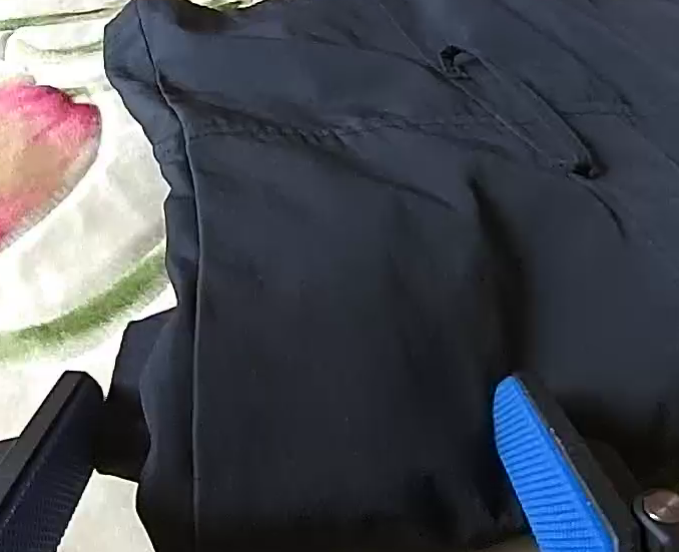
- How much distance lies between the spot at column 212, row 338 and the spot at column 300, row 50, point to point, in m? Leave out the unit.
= 0.147
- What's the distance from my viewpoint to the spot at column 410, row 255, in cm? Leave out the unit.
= 13.8
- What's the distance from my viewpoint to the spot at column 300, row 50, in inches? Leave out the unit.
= 8.9
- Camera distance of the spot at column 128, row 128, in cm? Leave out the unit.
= 25.1
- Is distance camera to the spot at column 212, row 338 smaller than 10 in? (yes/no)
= Yes.
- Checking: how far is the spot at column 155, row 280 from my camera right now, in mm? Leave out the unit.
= 194
